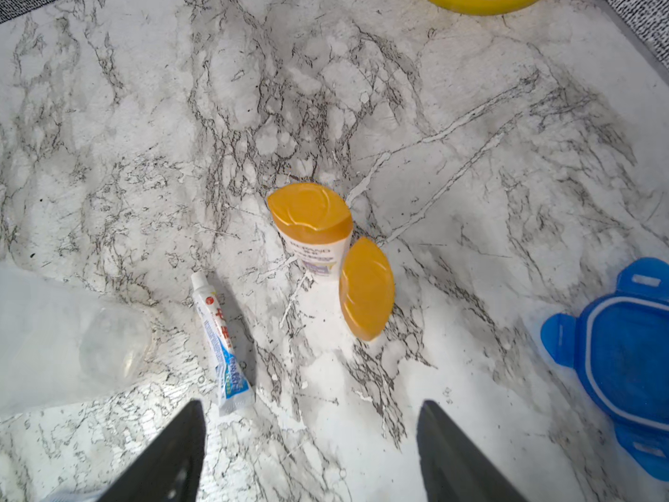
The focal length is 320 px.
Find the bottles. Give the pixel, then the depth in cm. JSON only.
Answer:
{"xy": [313, 223], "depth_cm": 14.4}

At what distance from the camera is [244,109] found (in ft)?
1.007

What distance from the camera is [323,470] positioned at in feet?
0.744

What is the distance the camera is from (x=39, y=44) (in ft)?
1.138

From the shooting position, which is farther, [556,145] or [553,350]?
[556,145]

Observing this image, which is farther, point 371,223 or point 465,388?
point 371,223

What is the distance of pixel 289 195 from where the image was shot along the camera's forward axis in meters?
0.148

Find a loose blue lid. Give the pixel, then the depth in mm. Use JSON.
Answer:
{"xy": [650, 365], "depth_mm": 231}

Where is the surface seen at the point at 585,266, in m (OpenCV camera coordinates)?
(0.189, 0.011, 0.254)

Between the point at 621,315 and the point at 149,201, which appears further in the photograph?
the point at 149,201

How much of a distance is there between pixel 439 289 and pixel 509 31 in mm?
247

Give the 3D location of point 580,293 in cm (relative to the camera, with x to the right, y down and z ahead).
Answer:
(18.2, 2.9, 25.0)

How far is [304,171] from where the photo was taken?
28.6 cm

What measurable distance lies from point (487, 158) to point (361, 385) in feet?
0.675

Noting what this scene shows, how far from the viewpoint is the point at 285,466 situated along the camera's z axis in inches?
8.99

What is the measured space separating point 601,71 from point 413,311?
0.265 m

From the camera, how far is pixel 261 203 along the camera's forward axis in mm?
280

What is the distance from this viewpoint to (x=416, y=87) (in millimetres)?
301

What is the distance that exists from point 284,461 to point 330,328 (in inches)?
3.68
